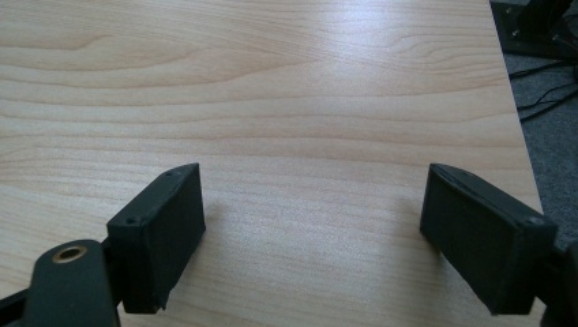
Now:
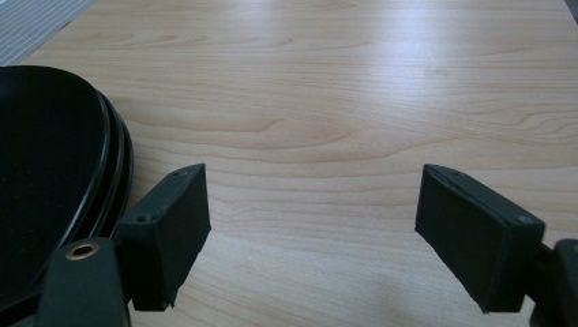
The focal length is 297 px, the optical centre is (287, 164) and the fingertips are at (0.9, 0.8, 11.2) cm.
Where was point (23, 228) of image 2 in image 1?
out of view
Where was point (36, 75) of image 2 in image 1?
out of view
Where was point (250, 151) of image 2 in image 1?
[53, 74]
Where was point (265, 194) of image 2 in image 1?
[57, 126]
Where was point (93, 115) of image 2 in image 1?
out of view
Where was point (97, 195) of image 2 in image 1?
out of view
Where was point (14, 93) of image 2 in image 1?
out of view
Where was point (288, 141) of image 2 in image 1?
[108, 61]
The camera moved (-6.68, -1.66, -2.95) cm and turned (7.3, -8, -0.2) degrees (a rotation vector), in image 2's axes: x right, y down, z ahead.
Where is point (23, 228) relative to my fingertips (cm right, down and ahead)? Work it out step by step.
In image 1: out of view, so can't triangulate
Depth by eye ≈ 13.4 cm
Right of the camera = (x - centre x) × depth / focal length = (23 - 287) × 13.4 / 297 = -11.9 cm
Down from the camera = (y - centre y) × depth / focal length = (228 - 164) × 13.4 / 297 = 2.9 cm
Offset = (right, down, depth) - fingertips = (-11.9, 2.9, 13.4) - (0.9, 0.8, 11.2) = (-12.8, 2.1, 2.2) cm
Is that point where the fingertips would close? no
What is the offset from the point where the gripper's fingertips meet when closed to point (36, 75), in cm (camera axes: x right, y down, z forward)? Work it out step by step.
In image 1: out of view, so can't triangulate
Depth by eye ≈ 18.6 cm
Right of the camera ≈ -15.9 cm
Down from the camera ≈ -5.6 cm
Offset = (right, down, depth) - fingertips = (-15.9, -5.6, 18.6) - (0.9, 0.8, 11.2) = (-16.8, -6.4, 7.4) cm
Is that point where the fingertips would close? no
